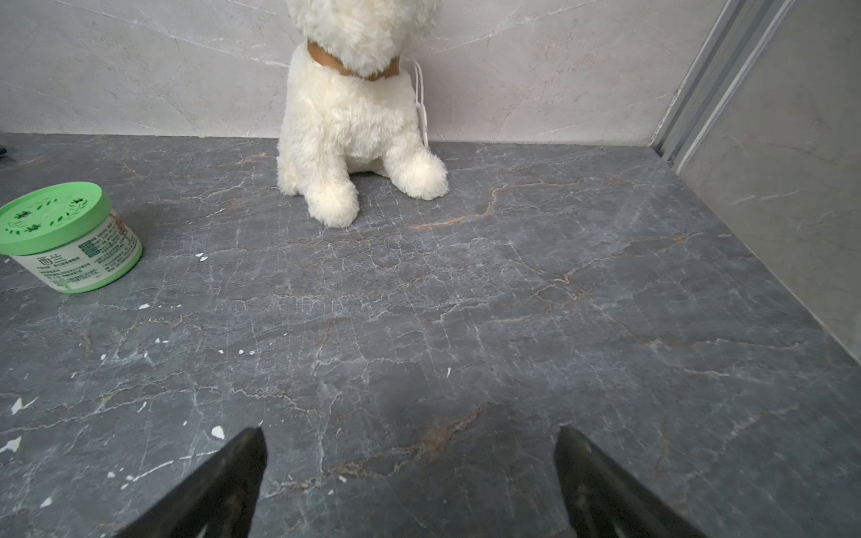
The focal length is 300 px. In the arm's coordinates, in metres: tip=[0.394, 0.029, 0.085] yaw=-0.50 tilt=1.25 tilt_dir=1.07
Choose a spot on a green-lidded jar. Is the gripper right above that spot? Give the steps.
Green-lidded jar: pixel (66, 232)
Where the gripper would land: (415, 496)
Gap right in the picture ≈ -0.236 m
Gap up in the picture ≈ 0.126 m
Picture right, in the arm's axes = (cos(yaw), sin(yaw)) = (cos(-0.50), sin(-0.50)) = (0.878, -0.479)
Picture up, in the arm's axes = (-sin(yaw), cos(yaw)) = (0.479, 0.878)
Move = gap right × picture right + gap up × picture up = -0.236 × (0.878, -0.479) + 0.126 × (0.479, 0.878) = (-0.147, 0.224) m
New position = tip + move = (0.394, 0.029) + (-0.147, 0.224) = (0.247, 0.253) m
Distance to move = √((-0.147)² + 0.224²) = 0.268 m
Lined up (within 0.02 m)? 0.268 ≥ 0.02, so no
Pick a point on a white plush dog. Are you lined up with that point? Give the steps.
White plush dog: pixel (359, 126)
Where the gripper would land: (415, 496)
Gap right in the picture ≈ -0.047 m
Gap up in the picture ≈ 0.217 m
Picture right, in the arm's axes = (cos(yaw), sin(yaw)) = (cos(-0.50), sin(-0.50)) = (0.878, -0.479)
Picture up, in the arm's axes = (-sin(yaw), cos(yaw)) = (0.479, 0.878)
Move = gap right × picture right + gap up × picture up = -0.047 × (0.878, -0.479) + 0.217 × (0.479, 0.878) = (0.063, 0.213) m
New position = tip + move = (0.394, 0.029) + (0.063, 0.213) = (0.457, 0.242) m
Distance to move = √(0.063² + 0.213²) = 0.222 m
Lined up (within 0.02 m)? 0.222 ≥ 0.02, so no
